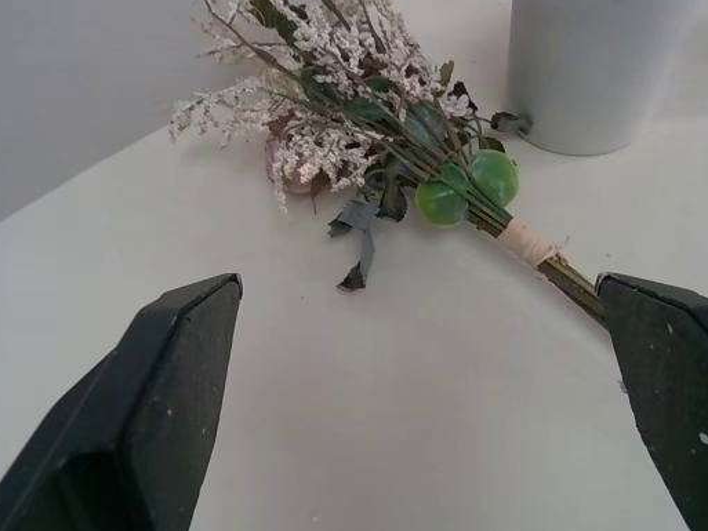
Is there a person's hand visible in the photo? No, there isn't.
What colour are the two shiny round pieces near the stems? They are green.
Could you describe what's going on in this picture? A bundle of dried-looking flowers and leaves lies on a pale, smooth surface, with its stems wrapped together. A plain rounded container stands behind it, partly out of view. Two dark gripper fingers reach in from the left and right edges.
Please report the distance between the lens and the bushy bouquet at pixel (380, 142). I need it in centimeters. 24.5 centimeters
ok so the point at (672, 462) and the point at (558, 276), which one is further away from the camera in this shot The point at (558, 276)
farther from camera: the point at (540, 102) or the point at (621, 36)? The point at (540, 102)
